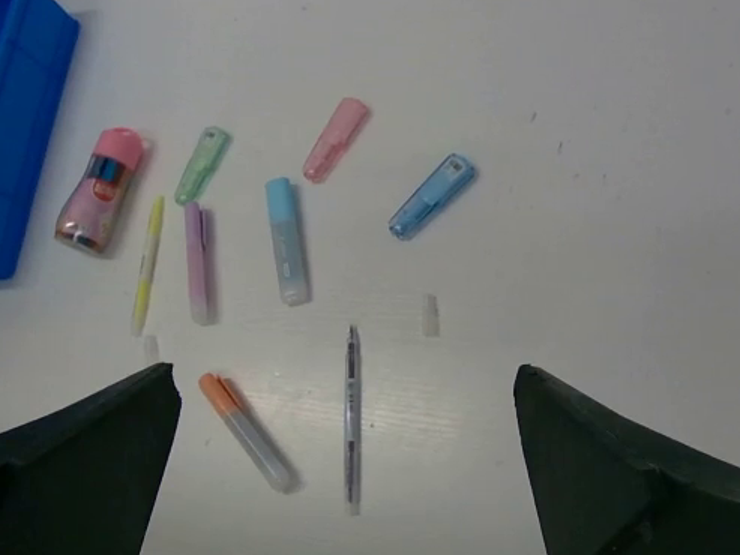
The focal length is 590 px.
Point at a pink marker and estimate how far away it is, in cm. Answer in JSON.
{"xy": [351, 111], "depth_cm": 52.7}
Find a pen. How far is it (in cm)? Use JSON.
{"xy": [155, 221], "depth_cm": 58.0}
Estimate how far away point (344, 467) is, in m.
0.451
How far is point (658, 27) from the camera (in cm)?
46.7
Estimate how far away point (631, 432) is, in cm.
9.7
